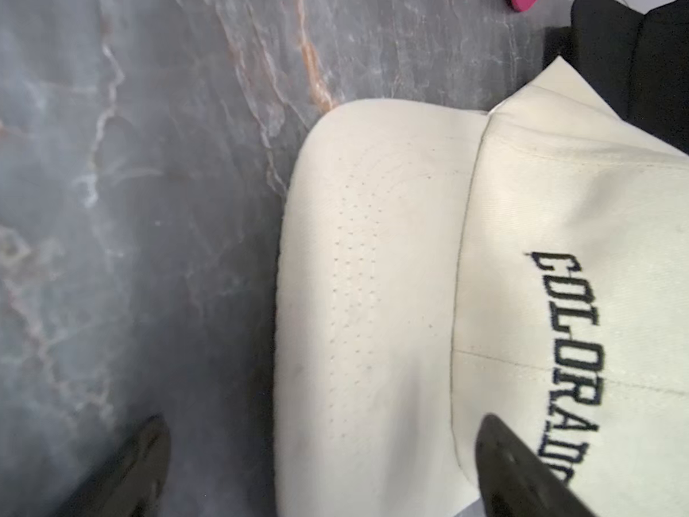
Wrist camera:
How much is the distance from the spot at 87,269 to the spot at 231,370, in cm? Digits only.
4.7

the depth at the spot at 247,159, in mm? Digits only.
111

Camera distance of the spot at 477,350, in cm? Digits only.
15.6

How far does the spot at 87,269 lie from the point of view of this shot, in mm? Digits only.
84

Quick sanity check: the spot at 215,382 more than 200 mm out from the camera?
no

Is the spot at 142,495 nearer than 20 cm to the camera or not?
yes

